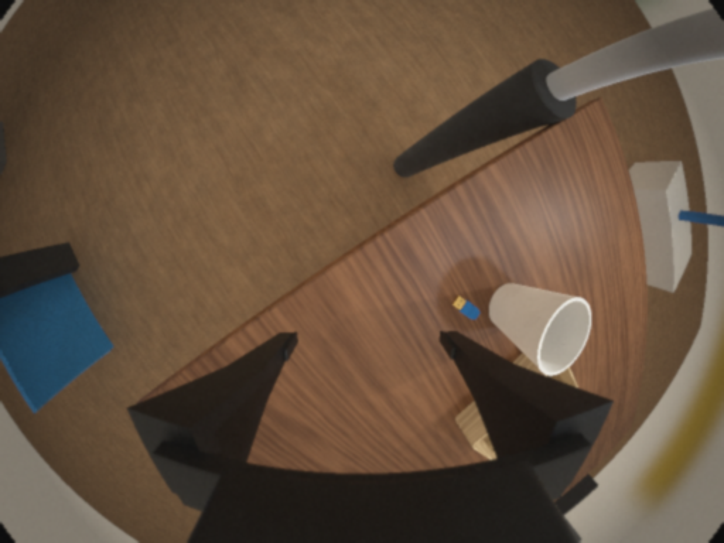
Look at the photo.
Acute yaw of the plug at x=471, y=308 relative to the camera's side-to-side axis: 34°
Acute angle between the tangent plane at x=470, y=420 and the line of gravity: 0°
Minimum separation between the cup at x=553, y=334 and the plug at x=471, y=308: 16 mm
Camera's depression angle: 76°
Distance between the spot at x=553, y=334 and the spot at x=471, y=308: 104 mm
